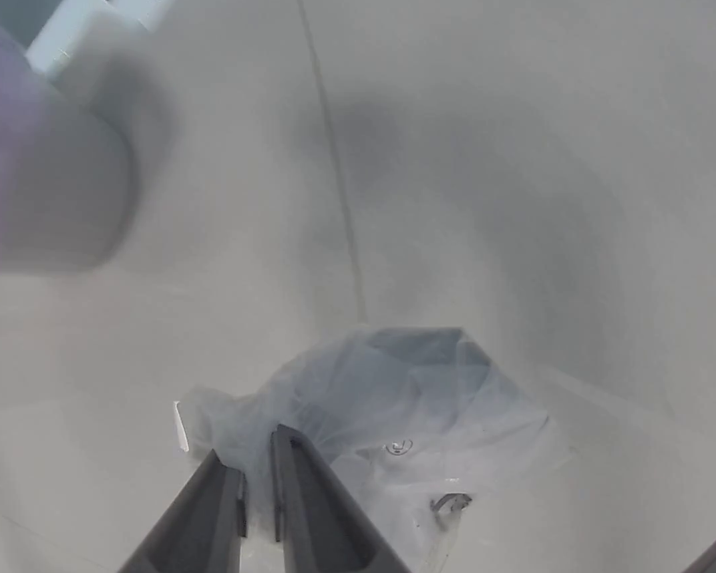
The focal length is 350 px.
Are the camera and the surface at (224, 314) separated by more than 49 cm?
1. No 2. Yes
1. No
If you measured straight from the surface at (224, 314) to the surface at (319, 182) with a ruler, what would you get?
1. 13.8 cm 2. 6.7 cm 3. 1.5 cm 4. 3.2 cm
1. 13.8 cm
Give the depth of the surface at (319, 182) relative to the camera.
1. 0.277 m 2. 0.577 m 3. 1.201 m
1. 0.277 m
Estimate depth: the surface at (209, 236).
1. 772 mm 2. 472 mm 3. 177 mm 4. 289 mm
4. 289 mm
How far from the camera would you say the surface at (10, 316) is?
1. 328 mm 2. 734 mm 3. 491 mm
1. 328 mm
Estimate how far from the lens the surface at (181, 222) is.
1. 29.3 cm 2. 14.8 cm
1. 29.3 cm
